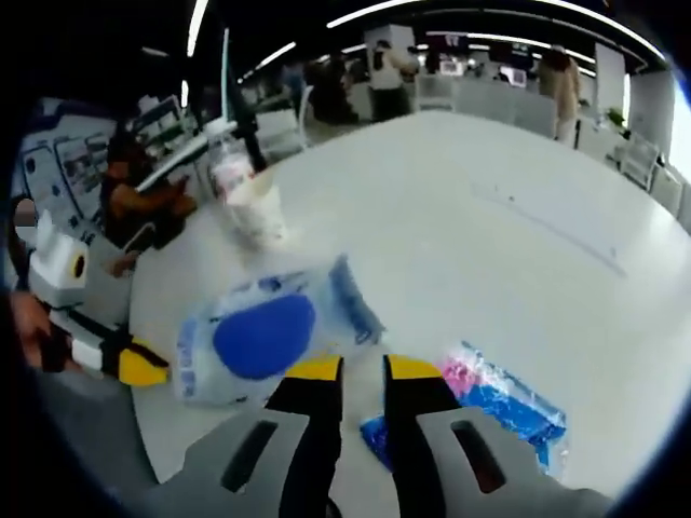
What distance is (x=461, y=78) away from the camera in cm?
219.5

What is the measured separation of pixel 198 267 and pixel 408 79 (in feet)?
11.317

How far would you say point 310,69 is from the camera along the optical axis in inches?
120.72

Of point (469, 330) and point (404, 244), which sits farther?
point (404, 244)

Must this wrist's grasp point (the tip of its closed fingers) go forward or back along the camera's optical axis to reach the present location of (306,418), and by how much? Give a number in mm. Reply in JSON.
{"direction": "back", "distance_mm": 75}

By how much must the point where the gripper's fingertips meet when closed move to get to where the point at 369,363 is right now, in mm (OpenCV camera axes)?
(-1, 32, 38)

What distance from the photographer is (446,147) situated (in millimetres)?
462

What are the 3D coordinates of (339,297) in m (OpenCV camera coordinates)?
(-0.015, 0.038, 0.196)

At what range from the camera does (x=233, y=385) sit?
0.502 feet

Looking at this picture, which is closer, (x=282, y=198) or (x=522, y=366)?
(x=522, y=366)

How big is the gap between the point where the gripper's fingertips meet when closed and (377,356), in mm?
49

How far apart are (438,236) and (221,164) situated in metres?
0.287

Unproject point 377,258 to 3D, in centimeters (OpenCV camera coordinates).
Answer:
(2.2, 0.6, 24.6)

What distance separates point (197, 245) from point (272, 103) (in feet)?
14.824

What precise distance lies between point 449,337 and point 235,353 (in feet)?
0.620

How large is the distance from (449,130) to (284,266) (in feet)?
1.998

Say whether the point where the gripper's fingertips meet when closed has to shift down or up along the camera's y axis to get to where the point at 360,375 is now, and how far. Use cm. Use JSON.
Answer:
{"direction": "down", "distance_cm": 3.9}

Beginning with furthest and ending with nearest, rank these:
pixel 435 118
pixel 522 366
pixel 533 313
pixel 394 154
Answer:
pixel 435 118 > pixel 394 154 > pixel 533 313 > pixel 522 366

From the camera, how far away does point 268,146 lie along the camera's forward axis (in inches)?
63.02

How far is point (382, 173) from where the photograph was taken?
1.292 feet

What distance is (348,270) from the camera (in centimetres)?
20.3

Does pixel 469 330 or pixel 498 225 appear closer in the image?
pixel 469 330

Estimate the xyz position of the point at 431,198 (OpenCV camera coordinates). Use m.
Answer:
(0.109, -0.080, 0.314)

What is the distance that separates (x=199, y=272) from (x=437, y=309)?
1.044 ft

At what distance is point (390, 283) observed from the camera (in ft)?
0.721

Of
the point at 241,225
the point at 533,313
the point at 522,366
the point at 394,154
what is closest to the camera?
the point at 522,366

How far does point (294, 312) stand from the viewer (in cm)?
20.0
